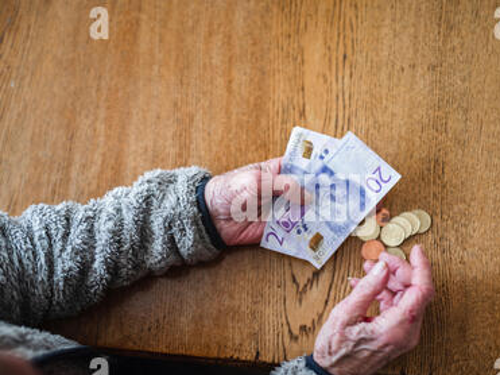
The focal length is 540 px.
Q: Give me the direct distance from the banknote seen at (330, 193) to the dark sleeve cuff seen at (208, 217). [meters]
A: 0.121 m.
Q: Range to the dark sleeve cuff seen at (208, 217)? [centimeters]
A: 51.1 cm.
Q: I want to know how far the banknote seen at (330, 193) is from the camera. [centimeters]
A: 52.7 cm.
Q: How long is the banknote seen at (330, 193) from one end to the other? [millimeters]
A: 132 mm.
